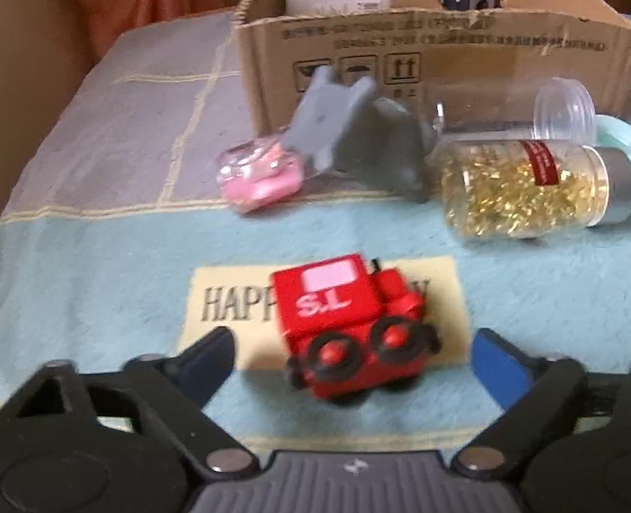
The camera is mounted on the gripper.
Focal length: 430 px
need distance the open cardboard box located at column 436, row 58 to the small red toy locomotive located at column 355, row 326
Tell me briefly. About 6.0 inches apart.
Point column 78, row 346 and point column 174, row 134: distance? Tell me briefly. They're about 6.1 inches apart.
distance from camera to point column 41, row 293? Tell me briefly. Roughly 7.7 inches.
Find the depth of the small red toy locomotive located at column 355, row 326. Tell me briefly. Somewhere near 5.6 inches.
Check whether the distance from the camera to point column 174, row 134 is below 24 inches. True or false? true
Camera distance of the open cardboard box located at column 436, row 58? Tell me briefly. Roughly 8.1 inches from the viewpoint.
